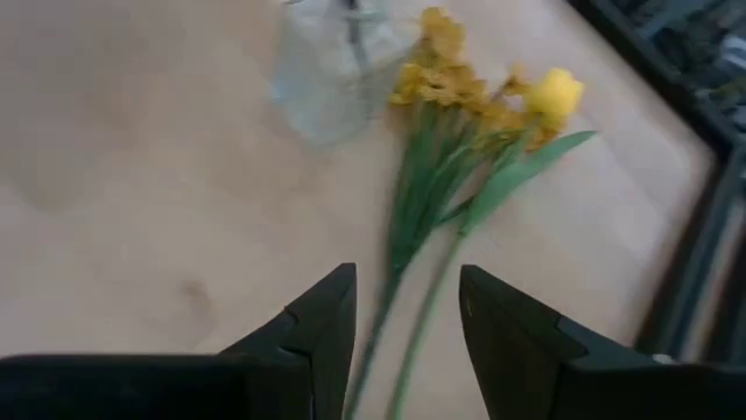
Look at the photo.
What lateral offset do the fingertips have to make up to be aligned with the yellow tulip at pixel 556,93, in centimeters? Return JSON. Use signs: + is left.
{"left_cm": -12.6}
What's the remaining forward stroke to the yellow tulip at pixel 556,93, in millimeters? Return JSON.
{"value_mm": 200}
